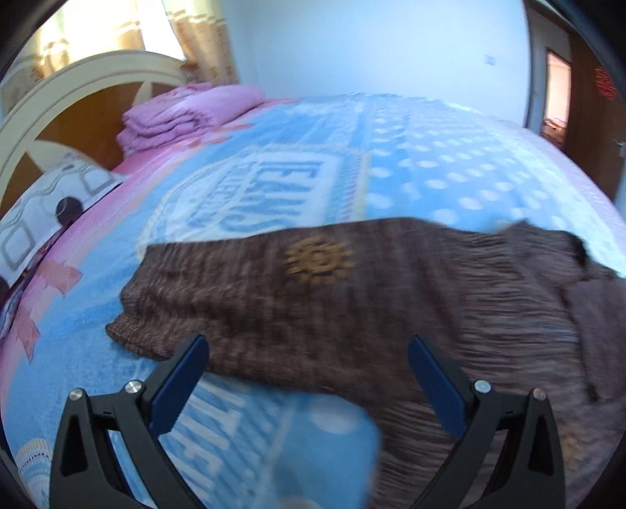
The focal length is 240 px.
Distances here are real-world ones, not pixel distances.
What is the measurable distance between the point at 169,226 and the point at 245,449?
0.27 meters

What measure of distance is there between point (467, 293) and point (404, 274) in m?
0.05

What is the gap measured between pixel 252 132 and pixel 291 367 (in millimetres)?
561

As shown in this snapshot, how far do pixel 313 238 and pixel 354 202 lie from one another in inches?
3.20

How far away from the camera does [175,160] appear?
0.46 meters

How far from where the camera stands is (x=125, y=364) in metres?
0.14

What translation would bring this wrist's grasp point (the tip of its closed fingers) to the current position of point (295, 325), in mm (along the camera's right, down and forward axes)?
(-6, 4, 24)

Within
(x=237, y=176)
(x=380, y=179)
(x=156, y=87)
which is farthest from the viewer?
(x=156, y=87)

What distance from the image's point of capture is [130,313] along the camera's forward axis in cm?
17.5

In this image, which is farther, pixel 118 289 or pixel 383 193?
pixel 383 193

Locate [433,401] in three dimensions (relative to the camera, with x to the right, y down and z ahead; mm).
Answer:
(49, 52, 72)

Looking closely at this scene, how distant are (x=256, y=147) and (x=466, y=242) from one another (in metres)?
0.40

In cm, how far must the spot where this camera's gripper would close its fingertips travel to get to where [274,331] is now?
3.0

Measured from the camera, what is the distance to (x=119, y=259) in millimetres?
235

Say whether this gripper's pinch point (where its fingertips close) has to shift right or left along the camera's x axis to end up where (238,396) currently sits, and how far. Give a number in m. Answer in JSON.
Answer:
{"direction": "left", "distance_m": 0.041}

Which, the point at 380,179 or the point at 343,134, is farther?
the point at 343,134

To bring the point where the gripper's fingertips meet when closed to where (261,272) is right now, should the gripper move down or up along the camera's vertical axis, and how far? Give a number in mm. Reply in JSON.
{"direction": "up", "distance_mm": 30}

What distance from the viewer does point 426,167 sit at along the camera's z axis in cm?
31.2

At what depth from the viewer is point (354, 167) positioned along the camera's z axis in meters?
0.31

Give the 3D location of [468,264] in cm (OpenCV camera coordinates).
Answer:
(13.9, -0.2, 17.1)

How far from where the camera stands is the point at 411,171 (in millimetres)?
303

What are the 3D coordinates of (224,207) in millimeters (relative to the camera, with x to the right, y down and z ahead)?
(-102, -75, 284)

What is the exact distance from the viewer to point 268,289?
176 millimetres

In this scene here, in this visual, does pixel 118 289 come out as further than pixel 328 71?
No

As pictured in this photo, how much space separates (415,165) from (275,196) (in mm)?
219

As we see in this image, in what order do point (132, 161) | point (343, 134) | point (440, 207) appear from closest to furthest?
1. point (440, 207)
2. point (343, 134)
3. point (132, 161)

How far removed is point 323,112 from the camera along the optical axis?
1.930 ft
